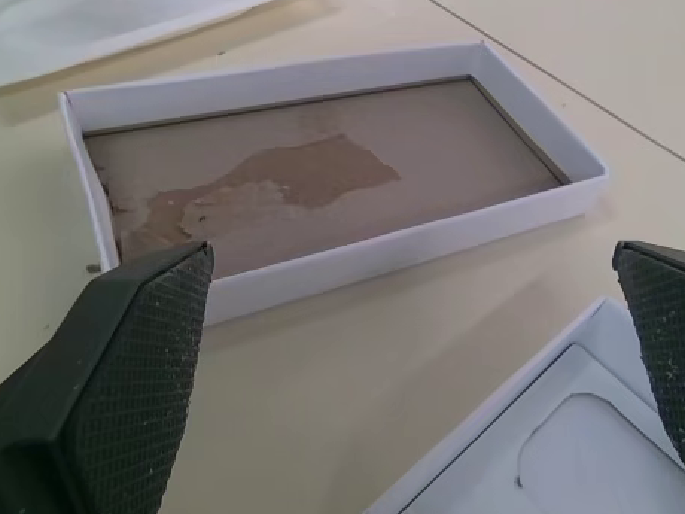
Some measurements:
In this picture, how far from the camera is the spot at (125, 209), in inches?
8.0 inches

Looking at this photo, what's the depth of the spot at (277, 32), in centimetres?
29.1 centimetres

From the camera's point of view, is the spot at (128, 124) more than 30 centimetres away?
No

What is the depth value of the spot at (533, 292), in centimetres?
21.3 centimetres

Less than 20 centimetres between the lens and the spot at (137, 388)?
Yes

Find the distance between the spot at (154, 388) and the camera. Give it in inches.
3.0 inches

